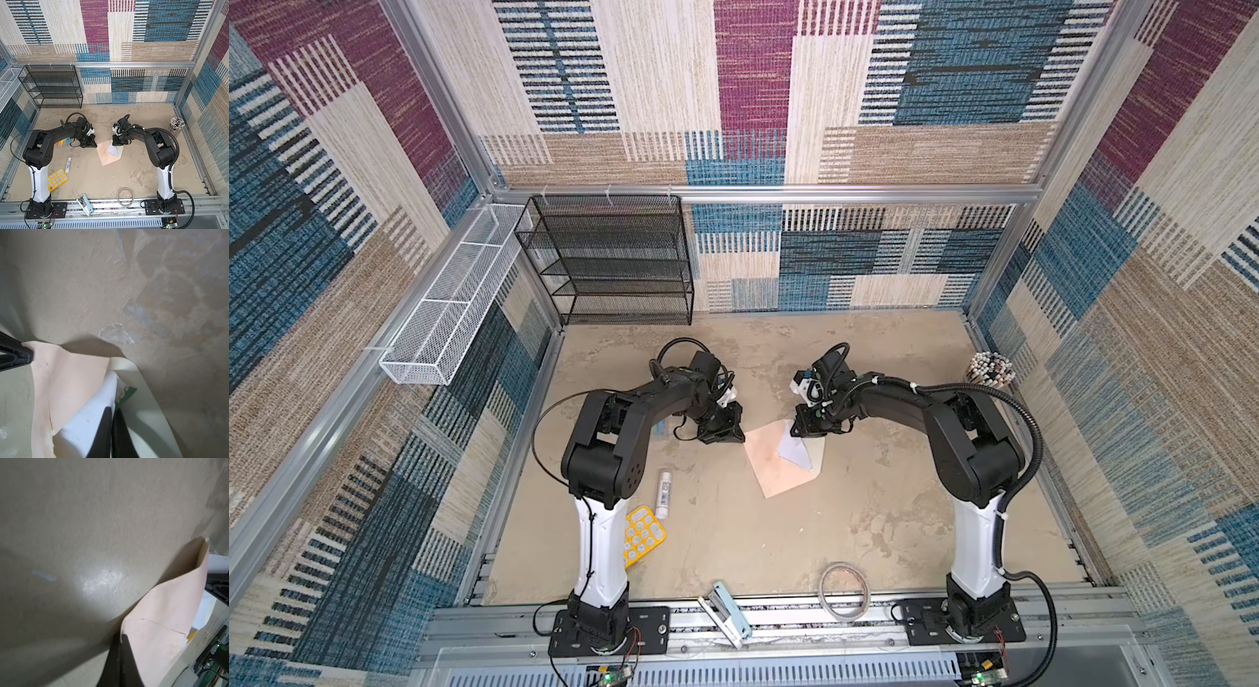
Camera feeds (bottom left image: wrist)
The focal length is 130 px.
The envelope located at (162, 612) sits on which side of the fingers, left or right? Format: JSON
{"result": "right"}

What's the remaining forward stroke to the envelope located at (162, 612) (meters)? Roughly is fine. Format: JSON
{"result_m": 0.02}

